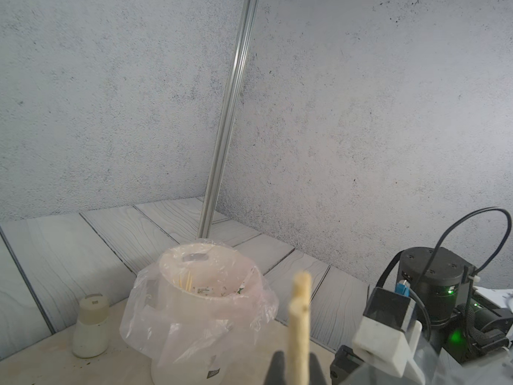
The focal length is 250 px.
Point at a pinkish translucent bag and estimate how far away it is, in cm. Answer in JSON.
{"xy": [178, 326], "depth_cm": 37.4}
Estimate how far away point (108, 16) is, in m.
0.437
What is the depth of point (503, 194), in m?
0.595
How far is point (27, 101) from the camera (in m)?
0.383
